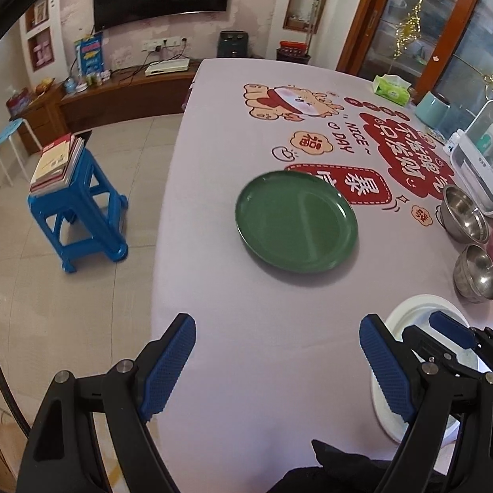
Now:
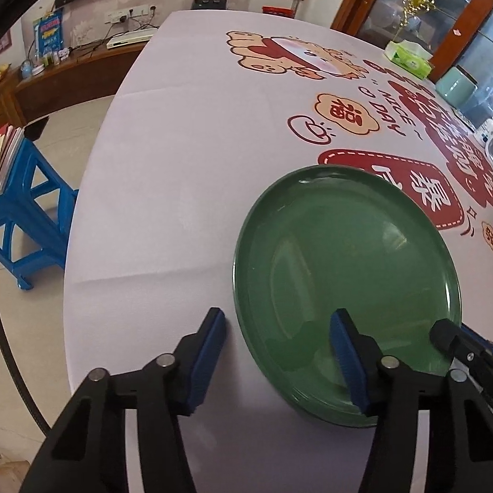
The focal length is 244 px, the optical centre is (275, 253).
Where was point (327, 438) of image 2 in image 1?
[269, 282]
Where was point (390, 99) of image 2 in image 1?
[353, 128]
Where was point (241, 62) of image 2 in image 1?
[251, 112]
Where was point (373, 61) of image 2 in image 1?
[354, 97]
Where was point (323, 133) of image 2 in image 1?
[291, 155]
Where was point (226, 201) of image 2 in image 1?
[236, 186]
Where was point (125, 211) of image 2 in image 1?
[193, 187]
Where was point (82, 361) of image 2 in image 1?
[166, 239]
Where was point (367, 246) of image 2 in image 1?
[299, 204]
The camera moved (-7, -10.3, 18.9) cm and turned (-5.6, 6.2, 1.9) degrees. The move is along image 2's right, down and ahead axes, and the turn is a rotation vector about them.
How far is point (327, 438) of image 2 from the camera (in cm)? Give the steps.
Match in image 1: (269, 282)
Lens distortion: too large to triangulate
Depth ≈ 11.2 cm
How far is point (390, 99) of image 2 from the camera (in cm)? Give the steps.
Match in image 1: (353, 128)
Lens distortion: too large to triangulate
Depth ≈ 32.1 cm
